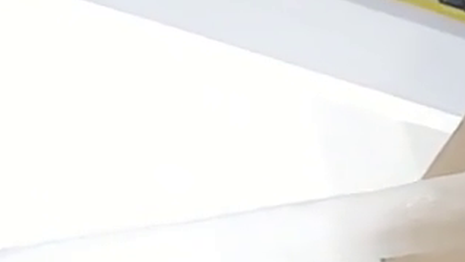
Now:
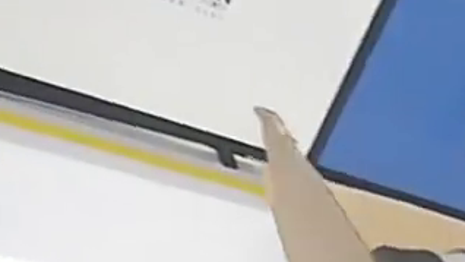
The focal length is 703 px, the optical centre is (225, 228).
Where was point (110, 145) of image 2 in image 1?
out of view
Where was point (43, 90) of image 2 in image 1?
out of view
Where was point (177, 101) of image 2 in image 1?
out of view
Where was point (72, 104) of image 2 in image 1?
out of view
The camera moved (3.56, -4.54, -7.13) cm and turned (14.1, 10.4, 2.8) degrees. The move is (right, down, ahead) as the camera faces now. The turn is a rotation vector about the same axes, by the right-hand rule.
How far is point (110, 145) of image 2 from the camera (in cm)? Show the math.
Same point in image 1: out of view, so can't triangulate
Depth ≈ 252.8 cm
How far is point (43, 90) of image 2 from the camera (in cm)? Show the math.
Same point in image 1: out of view, so can't triangulate
Depth ≈ 247.9 cm
